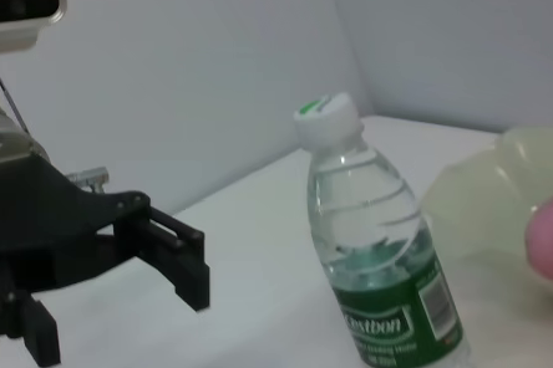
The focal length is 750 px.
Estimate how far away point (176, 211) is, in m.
0.892
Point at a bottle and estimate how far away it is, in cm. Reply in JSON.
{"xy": [370, 235], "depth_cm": 38.4}
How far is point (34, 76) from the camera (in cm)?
80.7
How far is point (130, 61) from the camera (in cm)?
83.5
